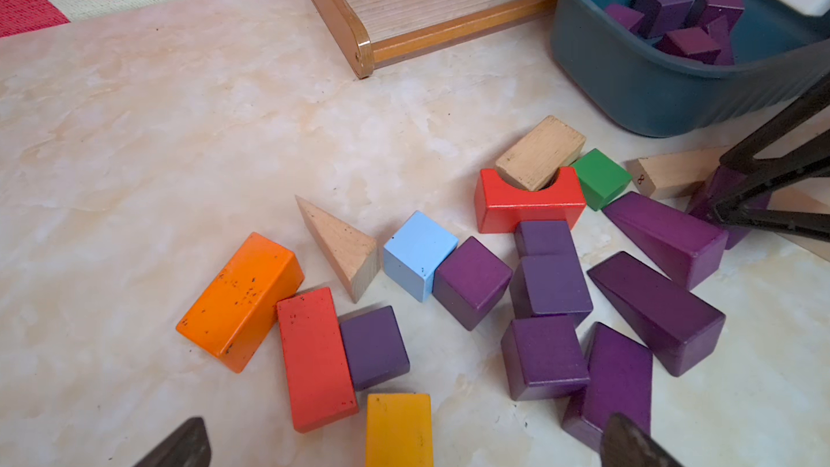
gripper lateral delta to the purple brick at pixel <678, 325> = 137 millimetres right.
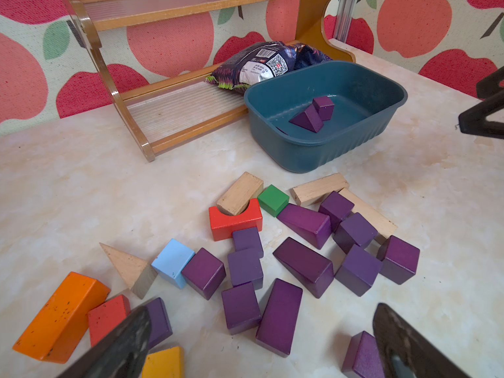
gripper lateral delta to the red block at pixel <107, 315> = 134 millimetres left.
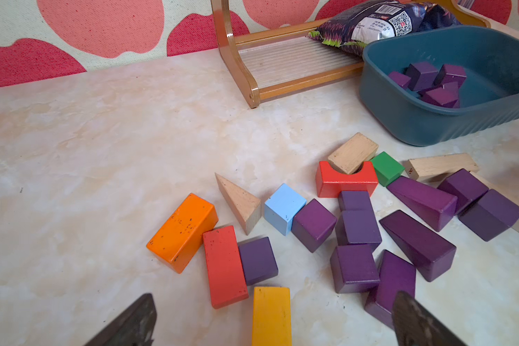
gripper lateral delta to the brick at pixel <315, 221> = 40 millimetres right.
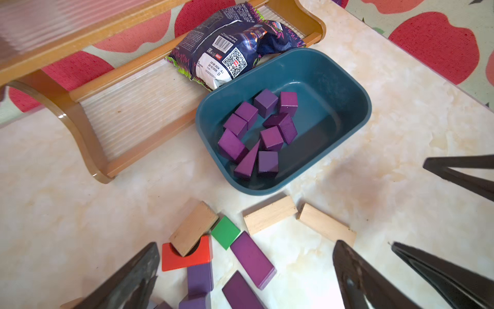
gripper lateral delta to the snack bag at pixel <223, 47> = 31 millimetres left.
